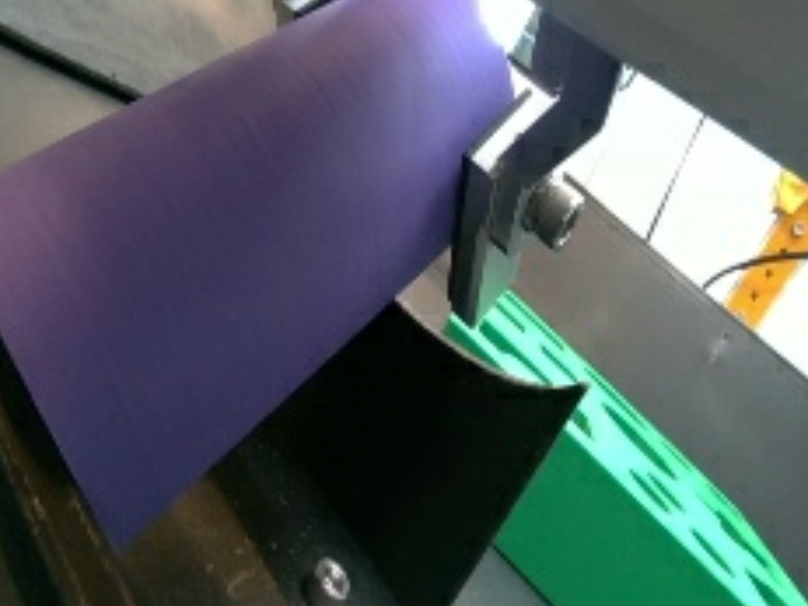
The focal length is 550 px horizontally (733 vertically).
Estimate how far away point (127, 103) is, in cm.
33.2
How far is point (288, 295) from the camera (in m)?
0.10
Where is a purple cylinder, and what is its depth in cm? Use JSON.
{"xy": [162, 274], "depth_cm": 8.6}
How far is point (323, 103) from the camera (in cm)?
10.3
